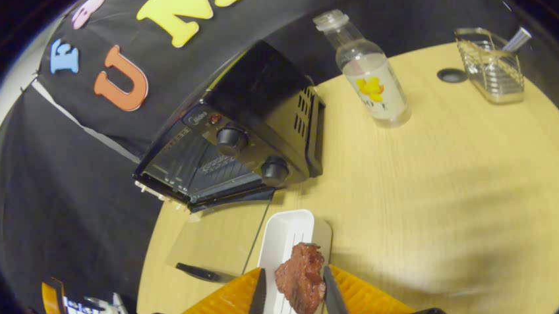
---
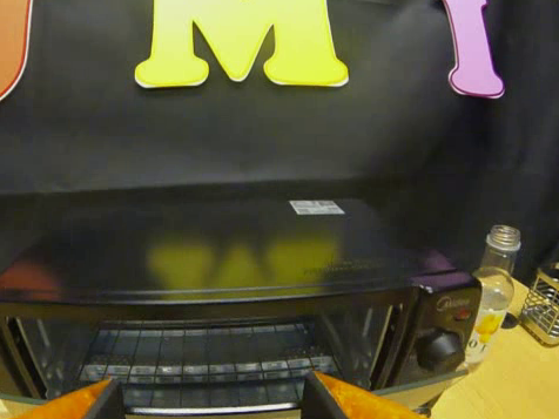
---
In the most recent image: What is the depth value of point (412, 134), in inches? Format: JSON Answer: {"answer_in": 23.0}
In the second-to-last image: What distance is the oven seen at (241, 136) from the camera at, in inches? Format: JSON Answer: {"answer_in": 8.6}
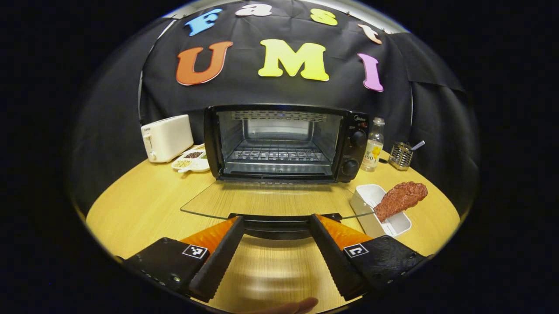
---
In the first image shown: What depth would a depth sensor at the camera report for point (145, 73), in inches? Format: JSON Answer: {"answer_in": 21.4}
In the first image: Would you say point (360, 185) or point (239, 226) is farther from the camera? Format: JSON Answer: {"answer": "point (239, 226)"}
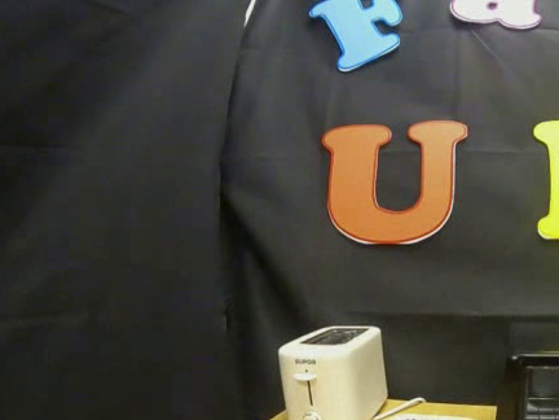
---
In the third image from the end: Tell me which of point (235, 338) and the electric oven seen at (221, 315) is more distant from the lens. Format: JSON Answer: {"answer": "point (235, 338)"}
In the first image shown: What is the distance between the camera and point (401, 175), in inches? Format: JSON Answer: {"answer_in": 8.2}
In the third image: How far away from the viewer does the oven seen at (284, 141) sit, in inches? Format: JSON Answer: {"answer_in": 18.3}
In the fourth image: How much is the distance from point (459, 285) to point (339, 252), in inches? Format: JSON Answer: {"answer_in": 10.0}
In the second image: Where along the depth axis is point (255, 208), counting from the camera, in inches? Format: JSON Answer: {"answer_in": 13.7}
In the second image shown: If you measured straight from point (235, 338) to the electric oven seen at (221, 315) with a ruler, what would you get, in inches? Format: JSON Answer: {"answer_in": 7.4}
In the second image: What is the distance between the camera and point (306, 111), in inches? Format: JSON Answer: {"answer_in": 21.2}
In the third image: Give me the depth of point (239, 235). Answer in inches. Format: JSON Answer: {"answer_in": 4.7}
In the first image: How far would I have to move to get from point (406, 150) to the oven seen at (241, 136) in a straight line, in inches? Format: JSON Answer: {"answer_in": 7.5}
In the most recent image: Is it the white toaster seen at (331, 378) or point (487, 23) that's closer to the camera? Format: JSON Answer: {"answer": "white toaster seen at (331, 378)"}
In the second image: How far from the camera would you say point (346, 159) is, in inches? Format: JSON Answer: {"answer_in": 22.3}
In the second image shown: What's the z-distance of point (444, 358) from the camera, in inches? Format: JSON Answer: {"answer_in": 8.3}
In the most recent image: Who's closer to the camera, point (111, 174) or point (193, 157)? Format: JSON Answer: {"answer": "point (111, 174)"}
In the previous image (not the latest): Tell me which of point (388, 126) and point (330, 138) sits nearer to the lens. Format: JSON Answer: {"answer": "point (330, 138)"}
